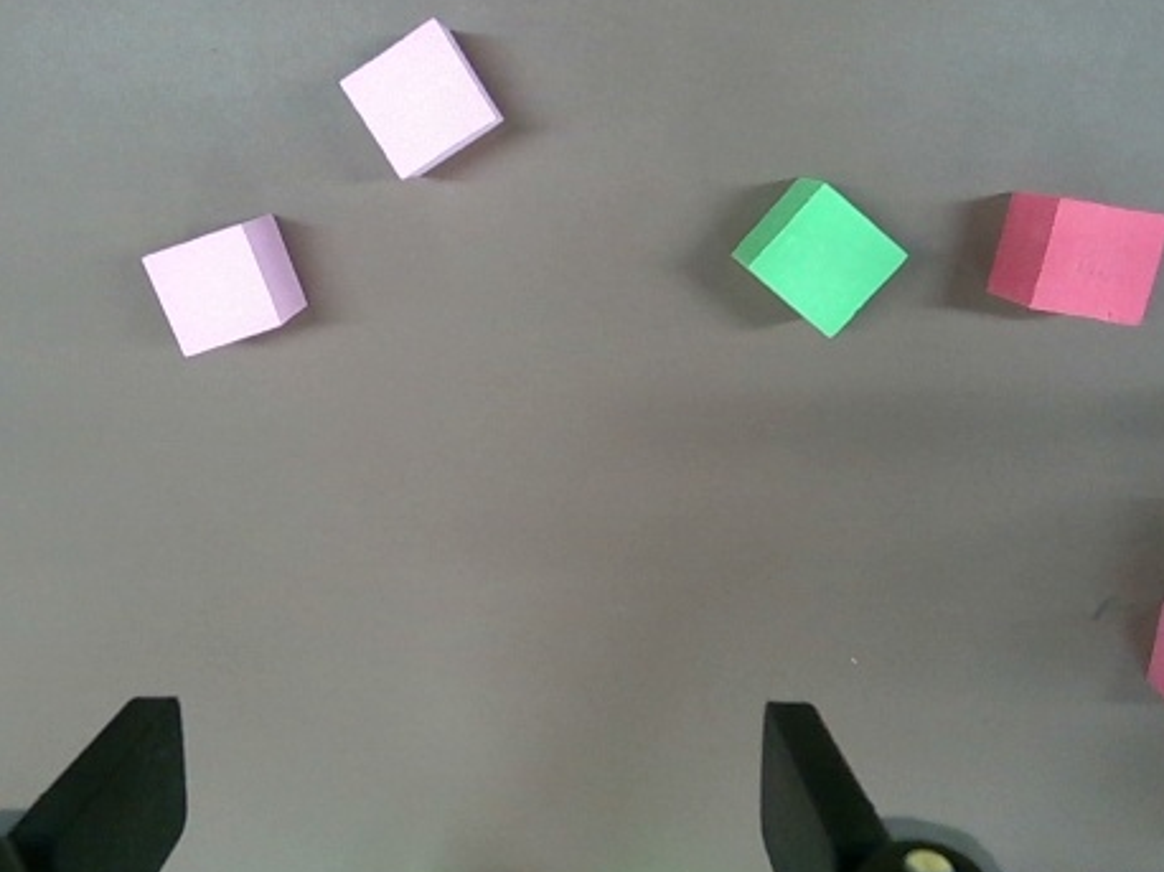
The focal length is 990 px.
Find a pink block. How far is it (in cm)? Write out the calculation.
Location: (224, 286)
Opposite edges: (165, 308), (292, 263)
Size in pixels = √((292 - 165)² + (308 - 263)²) = 135 px
Physical size ≈ 7.6 cm
Distance from the camera = focal length · physical size / size in pixels = 990 · 7.6 / 135 = 55.7 cm
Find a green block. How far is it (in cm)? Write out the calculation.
Location: (817, 250)
Opposite edges: (771, 211), (870, 299)
Size in pixels = √((870 - 771)² + (299 - 211)²) = 132 px
Physical size ≈ 7.2 cm
Distance from the camera = focal length · physical size / size in pixels = 990 · 7.2 / 132 = 54.0 cm
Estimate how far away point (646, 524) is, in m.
0.636
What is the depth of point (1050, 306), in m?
0.529
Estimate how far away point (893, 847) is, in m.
0.111
